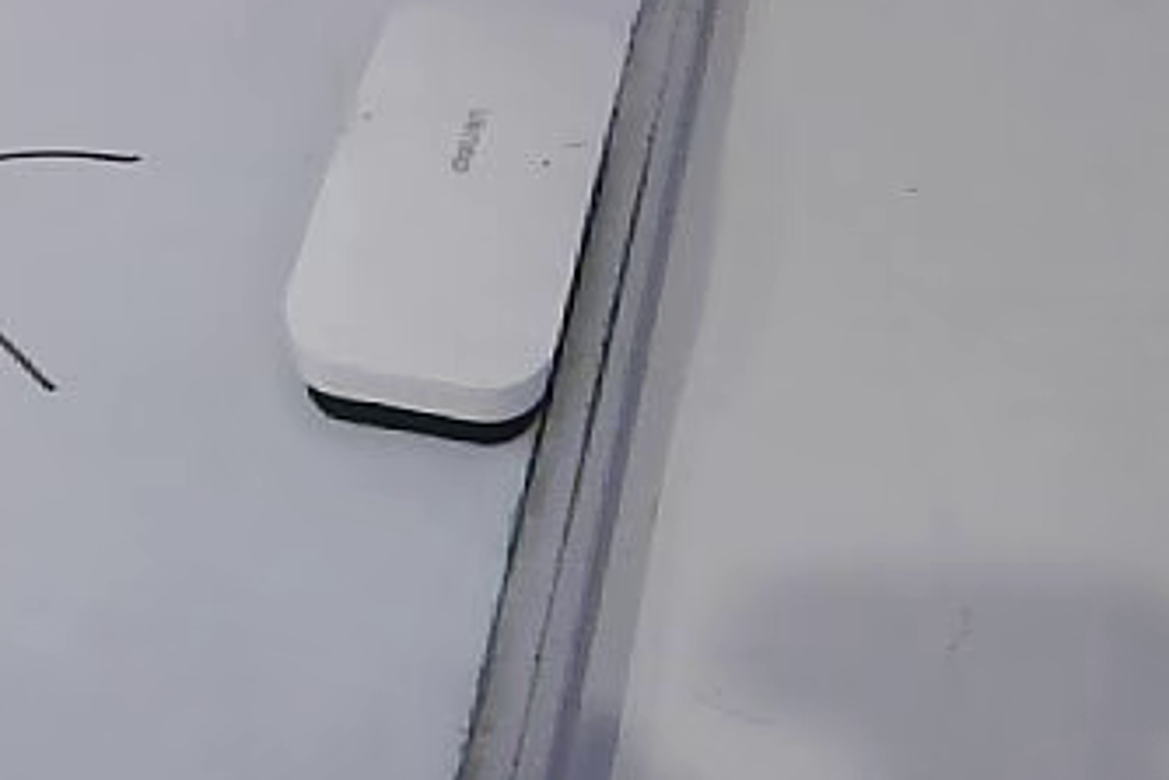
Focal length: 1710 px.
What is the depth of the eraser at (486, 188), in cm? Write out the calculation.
True span: about 6.9 cm
Opposite edges: (334, 152), (586, 213)
Apparent span = sqrt((586 - 334)^2 + (213 - 152)^2) = 259 px
Distance from the camera = focal length * true span / apparent span = 1710 * 6.9 / 259 = 45.6 cm
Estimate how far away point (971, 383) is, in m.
0.433
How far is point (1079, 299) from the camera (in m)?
0.452
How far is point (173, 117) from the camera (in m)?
0.472
